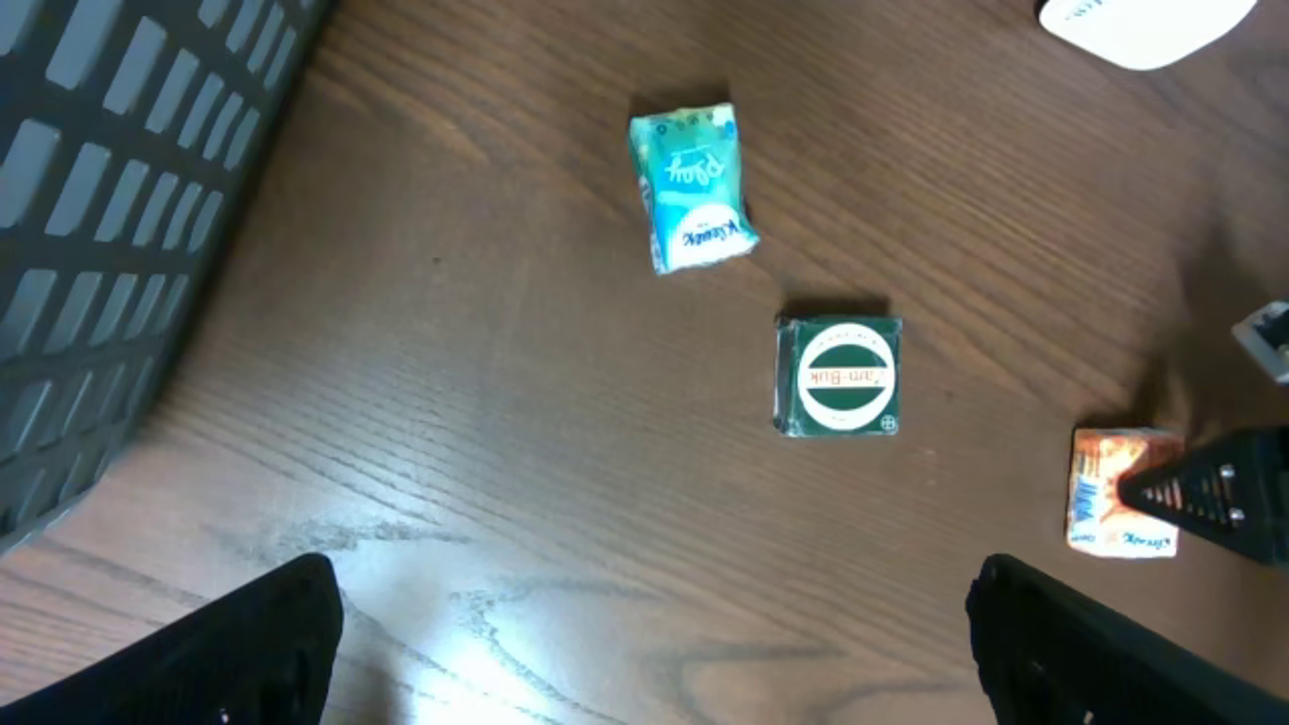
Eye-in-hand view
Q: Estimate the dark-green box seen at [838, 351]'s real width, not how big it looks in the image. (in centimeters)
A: 6.6 cm
